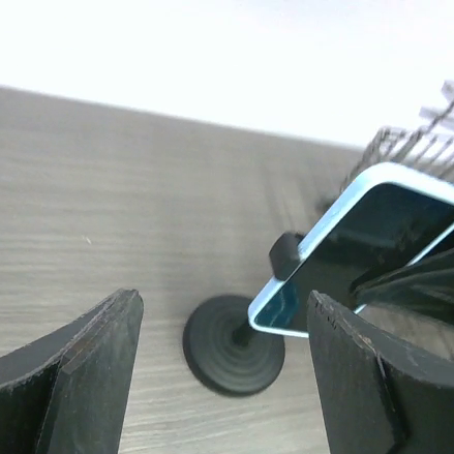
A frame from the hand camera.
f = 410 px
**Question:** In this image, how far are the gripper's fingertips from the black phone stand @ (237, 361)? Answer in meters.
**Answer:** 0.278

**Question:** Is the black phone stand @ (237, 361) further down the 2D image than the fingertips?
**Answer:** yes

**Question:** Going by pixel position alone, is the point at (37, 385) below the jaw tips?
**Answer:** yes

